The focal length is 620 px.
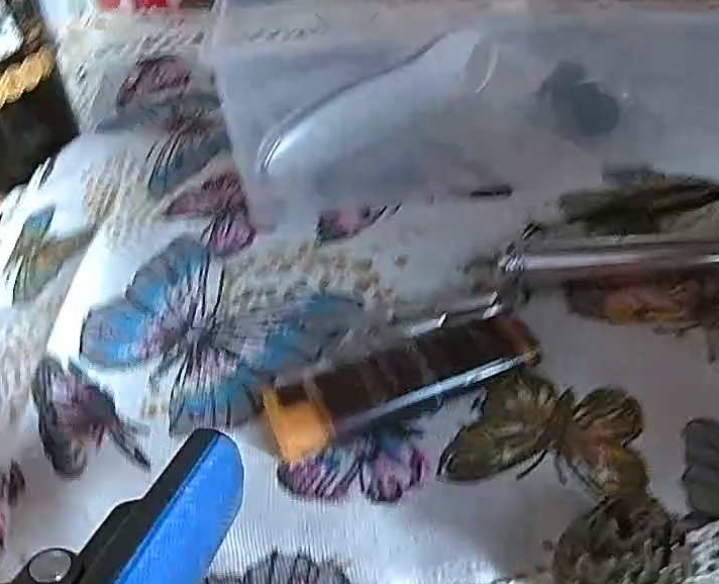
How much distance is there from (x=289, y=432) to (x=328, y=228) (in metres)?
0.098

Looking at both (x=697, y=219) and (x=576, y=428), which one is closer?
(x=576, y=428)

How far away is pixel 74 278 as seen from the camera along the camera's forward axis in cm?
22.6

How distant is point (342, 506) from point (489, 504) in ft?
0.119

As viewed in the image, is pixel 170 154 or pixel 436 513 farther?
pixel 170 154

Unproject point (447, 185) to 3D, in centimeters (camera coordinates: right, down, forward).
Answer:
(3.5, -4.2, 24.2)

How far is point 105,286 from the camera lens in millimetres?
219

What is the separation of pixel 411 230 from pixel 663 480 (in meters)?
0.126

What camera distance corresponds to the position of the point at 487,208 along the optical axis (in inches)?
9.12

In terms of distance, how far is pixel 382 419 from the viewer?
0.530 ft

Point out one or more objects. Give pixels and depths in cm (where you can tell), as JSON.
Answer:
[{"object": "silver metal tube", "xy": [644, 253], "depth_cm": 19.3}, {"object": "clear plastic bin", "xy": [695, 13]}]

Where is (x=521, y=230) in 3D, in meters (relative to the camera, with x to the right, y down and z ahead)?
(0.059, -0.022, 0.219)

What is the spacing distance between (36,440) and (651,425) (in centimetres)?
17.5

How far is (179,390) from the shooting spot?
18.3 centimetres

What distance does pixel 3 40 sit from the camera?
0.258 metres

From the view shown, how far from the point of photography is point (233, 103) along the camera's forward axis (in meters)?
0.202

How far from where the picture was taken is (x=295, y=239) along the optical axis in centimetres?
23.2

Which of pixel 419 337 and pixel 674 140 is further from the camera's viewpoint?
pixel 674 140
